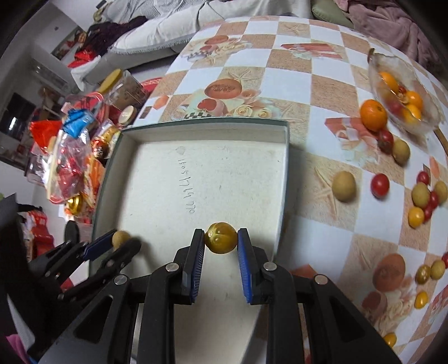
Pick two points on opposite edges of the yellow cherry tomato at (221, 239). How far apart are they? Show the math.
Real span ~ 2.3 cm
Edges: (221, 221), (221, 254)
Span in the image = 254 - 221 = 33 px
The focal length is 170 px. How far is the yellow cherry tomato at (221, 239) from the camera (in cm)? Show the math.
Depth = focal length * real span / span in the image = 170 * 2.3 / 33 = 11.8 cm
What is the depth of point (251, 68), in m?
0.20
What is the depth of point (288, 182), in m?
0.15
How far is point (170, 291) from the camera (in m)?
0.06
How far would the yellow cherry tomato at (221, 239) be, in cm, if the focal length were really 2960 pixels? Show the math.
Depth = focal length * real span / span in the image = 2960 * 2.3 / 33 = 206.3 cm
